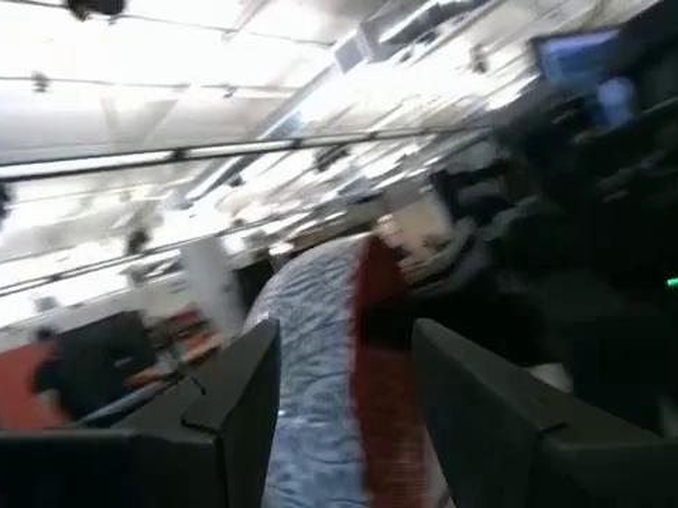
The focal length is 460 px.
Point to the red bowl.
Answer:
[390,416]

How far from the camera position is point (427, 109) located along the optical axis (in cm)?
365.6

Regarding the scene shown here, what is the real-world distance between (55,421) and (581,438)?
64.06 inches

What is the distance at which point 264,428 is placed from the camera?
0.271 feet

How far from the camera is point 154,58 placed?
1708 millimetres

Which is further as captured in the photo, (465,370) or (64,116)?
(64,116)

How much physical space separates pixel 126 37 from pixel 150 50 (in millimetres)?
125

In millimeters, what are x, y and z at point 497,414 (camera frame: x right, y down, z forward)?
(23, 24, 69)

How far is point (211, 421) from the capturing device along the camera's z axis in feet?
0.193

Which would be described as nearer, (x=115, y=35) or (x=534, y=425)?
(x=534, y=425)

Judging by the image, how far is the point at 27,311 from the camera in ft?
5.689

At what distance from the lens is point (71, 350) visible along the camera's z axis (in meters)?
1.317

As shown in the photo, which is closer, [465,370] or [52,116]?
[465,370]

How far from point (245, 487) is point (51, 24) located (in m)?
1.660

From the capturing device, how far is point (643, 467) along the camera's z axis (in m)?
0.045

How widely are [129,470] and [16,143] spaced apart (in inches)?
75.22

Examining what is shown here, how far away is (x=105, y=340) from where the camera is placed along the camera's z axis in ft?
4.528

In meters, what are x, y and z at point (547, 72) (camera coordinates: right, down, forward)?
(0.385, -0.337, 0.876)
